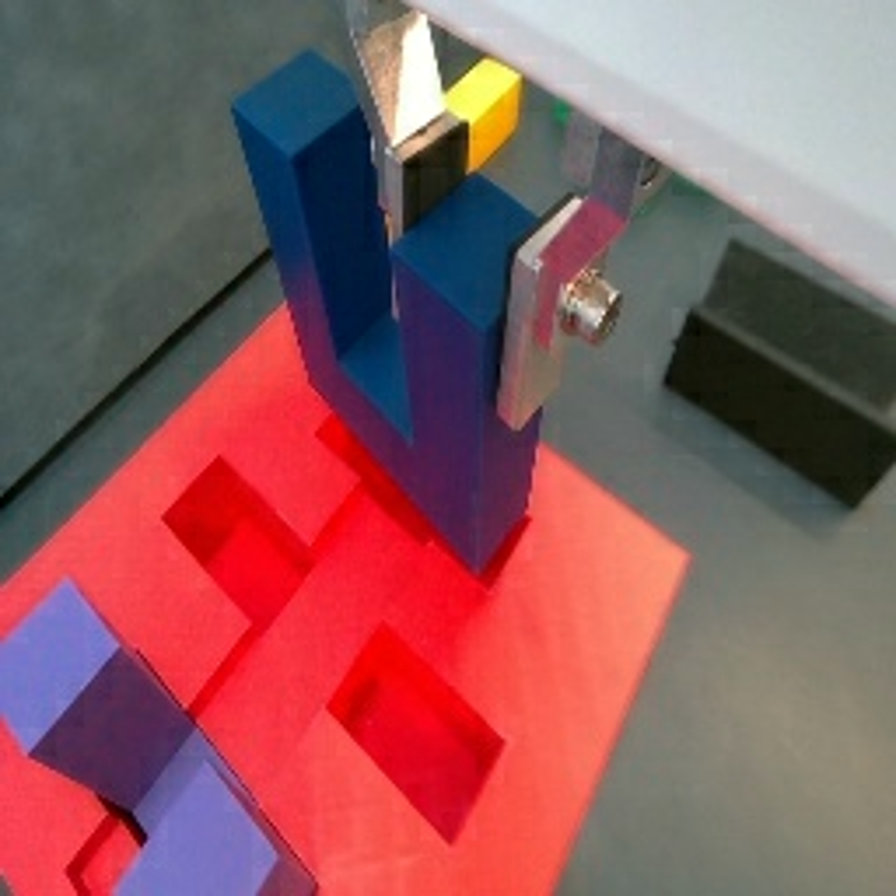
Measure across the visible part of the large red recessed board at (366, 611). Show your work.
True span ≈ 22.9 cm
Endpoints: (151, 438), (593, 793)
Span in the image = sqrt((593 - 151)^2 + (793 - 438)^2) = 567 px
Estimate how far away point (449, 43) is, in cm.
50.9
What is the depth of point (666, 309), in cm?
38.3
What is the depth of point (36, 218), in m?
0.319
